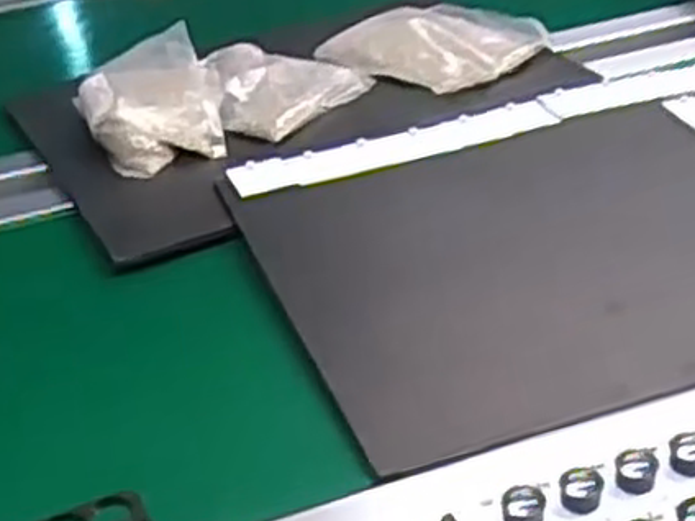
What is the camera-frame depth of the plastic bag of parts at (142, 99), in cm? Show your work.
Edges: (151, 36), (217, 159)
Real span across the view ≈ 12.4 cm
Apparent span = √((217 − 151)² + (159 − 36)²) = 140 px
Focal length ≈ 1080 px
Depth = focal length × real span / apparent span = 1080 × 12.4 / 140 = 95.7 cm
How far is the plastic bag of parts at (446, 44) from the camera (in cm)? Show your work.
Edges: (314, 57), (549, 38)
Real span across the view ≈ 22.8 cm
Apparent span = √((549 − 314)² + (57 − 38)²) = 236 px
Depth = focal length × real span / apparent span = 1080 × 22.8 / 236 = 104.3 cm
